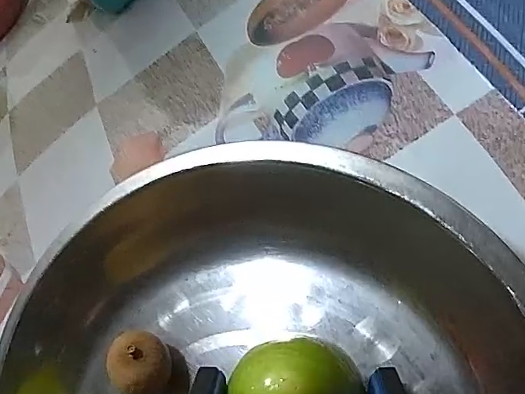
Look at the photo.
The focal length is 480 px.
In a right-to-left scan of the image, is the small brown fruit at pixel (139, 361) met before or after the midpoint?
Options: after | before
after
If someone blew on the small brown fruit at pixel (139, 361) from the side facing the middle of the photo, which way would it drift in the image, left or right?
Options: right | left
left
